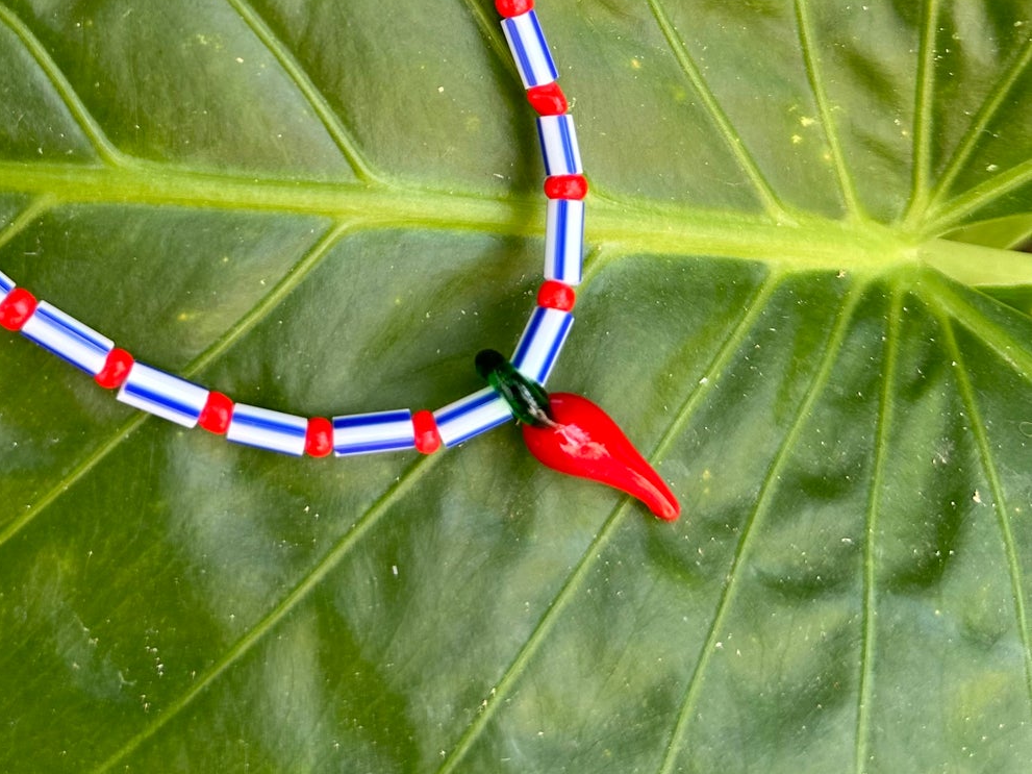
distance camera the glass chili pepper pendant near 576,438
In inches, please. 6.8 in
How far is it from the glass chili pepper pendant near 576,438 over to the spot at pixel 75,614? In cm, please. 5.3 cm
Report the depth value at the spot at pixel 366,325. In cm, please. 17.9 cm
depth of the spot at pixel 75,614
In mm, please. 176 mm
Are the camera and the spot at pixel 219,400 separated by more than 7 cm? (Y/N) Y
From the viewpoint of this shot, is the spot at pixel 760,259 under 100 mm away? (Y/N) N
